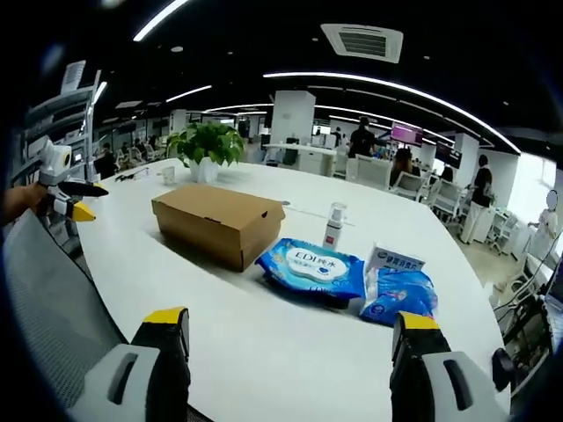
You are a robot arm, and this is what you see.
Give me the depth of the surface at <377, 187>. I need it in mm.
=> 2012 millimeters
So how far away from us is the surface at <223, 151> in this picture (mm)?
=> 745 millimeters
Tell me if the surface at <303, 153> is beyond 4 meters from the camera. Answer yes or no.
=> no
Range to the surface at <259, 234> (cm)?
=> 35.2 centimeters
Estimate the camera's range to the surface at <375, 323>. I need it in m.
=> 0.244 meters
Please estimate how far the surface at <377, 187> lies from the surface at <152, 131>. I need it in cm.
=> 683.4 centimeters
